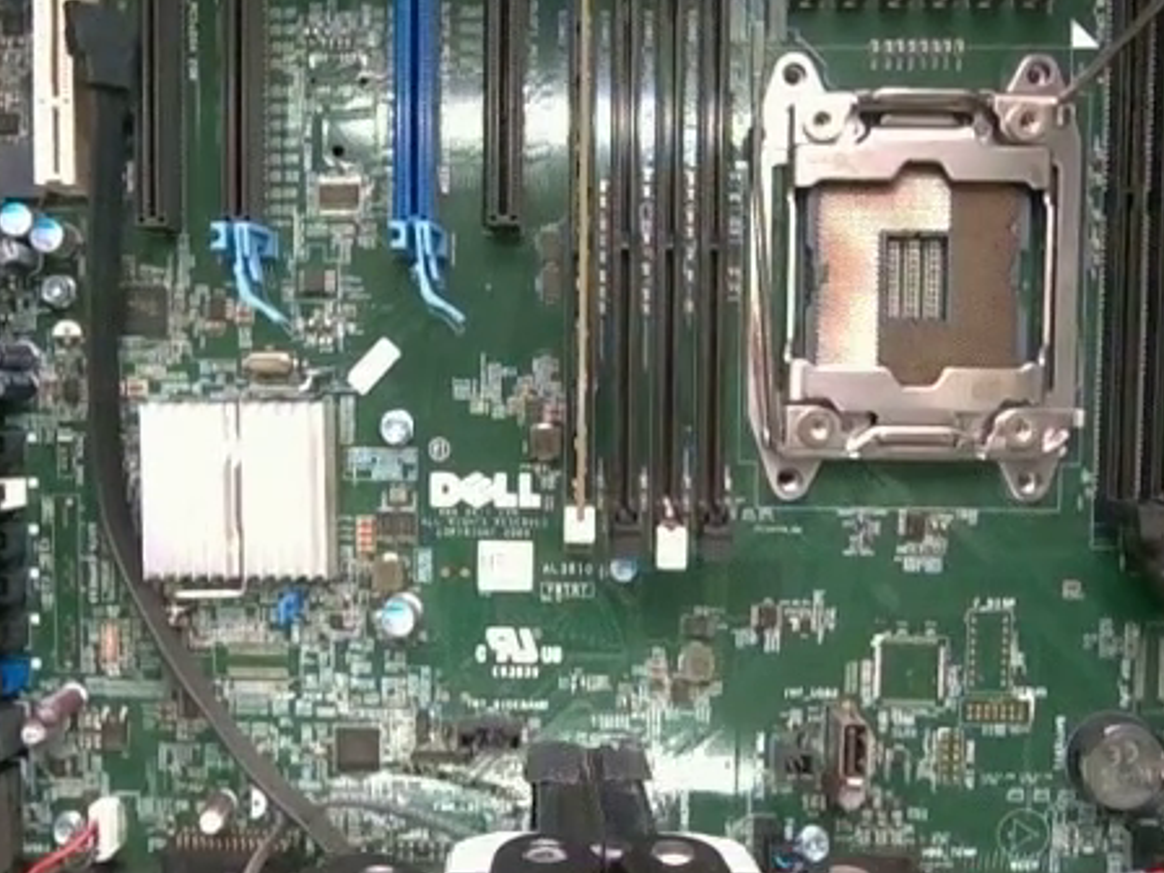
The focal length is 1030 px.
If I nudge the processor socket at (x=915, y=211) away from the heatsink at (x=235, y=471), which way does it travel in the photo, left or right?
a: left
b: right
b
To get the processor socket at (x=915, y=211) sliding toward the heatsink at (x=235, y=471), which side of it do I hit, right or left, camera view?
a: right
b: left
a
